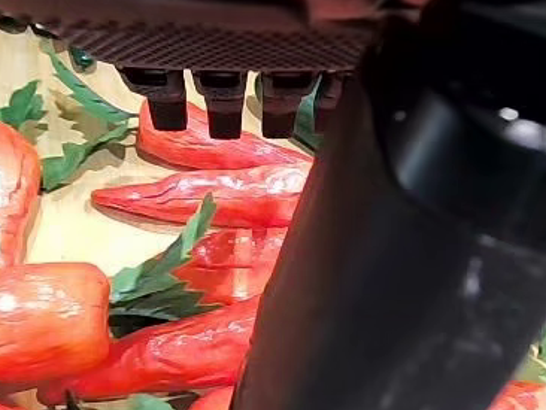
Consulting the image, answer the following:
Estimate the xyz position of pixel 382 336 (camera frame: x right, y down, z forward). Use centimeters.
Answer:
(1.5, 1.8, 6.6)

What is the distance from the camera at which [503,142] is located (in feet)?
0.18

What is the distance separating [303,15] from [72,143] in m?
0.23

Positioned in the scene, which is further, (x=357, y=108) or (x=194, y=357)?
(x=194, y=357)

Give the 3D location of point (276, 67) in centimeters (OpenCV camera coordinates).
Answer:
(0.1, -2.4, 8.0)

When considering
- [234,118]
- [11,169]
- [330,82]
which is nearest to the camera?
[330,82]

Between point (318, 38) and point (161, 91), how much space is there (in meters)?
0.07

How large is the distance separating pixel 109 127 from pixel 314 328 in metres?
0.24

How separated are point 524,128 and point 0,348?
15.9 centimetres

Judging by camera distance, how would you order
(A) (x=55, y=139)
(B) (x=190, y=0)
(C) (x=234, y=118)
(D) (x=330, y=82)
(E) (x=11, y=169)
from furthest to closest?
(A) (x=55, y=139) → (E) (x=11, y=169) → (C) (x=234, y=118) → (D) (x=330, y=82) → (B) (x=190, y=0)

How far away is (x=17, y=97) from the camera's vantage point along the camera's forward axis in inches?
10.59

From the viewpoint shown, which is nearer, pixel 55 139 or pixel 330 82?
pixel 330 82

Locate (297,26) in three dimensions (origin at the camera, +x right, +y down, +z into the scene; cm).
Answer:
(0.3, -2.5, 6.3)

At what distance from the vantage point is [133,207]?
0.24 meters

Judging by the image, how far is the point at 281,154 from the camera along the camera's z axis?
28.2 centimetres

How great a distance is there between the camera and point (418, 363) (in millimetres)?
64

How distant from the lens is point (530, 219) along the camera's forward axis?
5.7cm

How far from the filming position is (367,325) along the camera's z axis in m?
0.07

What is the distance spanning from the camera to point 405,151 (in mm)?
58

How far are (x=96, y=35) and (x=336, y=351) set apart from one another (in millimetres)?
61

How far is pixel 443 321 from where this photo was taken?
0.203 ft

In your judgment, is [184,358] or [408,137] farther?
[184,358]

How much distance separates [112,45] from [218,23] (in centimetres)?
2.1
